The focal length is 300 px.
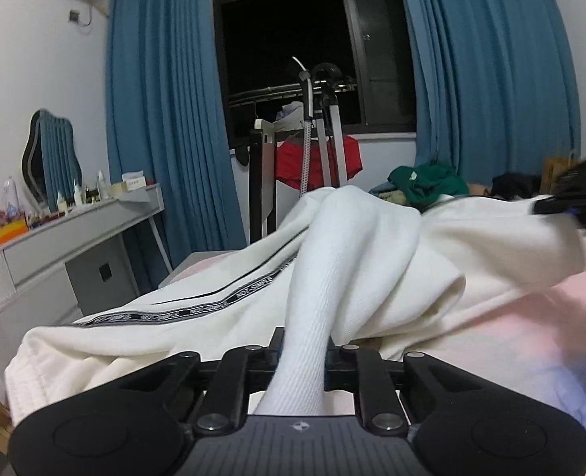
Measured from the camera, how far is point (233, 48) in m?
1.825

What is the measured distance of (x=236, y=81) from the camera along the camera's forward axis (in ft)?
6.340

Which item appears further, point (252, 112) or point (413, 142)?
point (252, 112)

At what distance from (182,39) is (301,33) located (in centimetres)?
80.4

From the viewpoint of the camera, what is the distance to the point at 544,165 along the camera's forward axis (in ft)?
4.504

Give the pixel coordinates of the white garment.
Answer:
[363,255]

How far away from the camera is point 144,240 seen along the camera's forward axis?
1.941m

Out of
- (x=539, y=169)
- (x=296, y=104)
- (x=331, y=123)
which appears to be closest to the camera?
(x=331, y=123)

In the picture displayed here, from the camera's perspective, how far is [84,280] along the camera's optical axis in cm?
151.0

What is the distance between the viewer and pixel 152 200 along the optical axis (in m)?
1.665

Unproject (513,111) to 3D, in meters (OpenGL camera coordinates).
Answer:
(1.371, 0.838, -1.391)

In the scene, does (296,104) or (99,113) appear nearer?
(99,113)

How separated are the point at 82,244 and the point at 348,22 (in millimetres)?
1977

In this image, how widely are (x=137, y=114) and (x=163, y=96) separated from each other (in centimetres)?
23.9

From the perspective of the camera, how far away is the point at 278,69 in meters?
1.867

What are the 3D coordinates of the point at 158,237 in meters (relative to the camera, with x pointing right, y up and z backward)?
(-0.852, 0.014, -1.769)

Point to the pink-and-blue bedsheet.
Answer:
(511,336)

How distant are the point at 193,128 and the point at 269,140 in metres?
0.879

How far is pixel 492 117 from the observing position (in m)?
1.456
